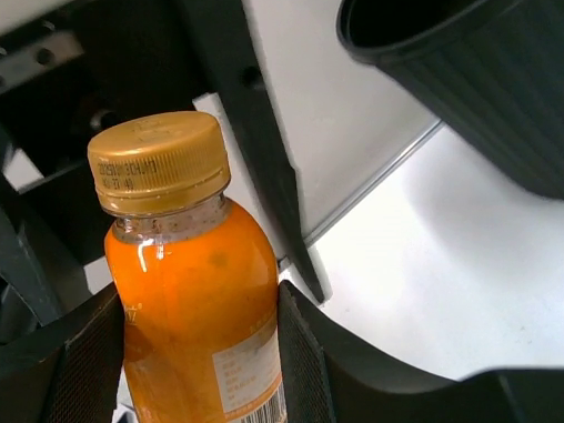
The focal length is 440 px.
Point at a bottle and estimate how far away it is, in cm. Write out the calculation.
Location: (192, 262)
Opposite edges: (122, 301), (277, 275)
Span in the image = √((277 − 122)² + (301 − 275)²) = 157 px
True span ≈ 4.7 cm
Distance from the camera = focal length × true span ÷ span in the image = 440 × 4.7 ÷ 157 = 13.2 cm
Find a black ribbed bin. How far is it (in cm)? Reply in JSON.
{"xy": [479, 40], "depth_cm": 28.1}
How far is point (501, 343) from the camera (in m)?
0.418
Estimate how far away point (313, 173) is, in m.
0.738
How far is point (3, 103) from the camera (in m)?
0.156
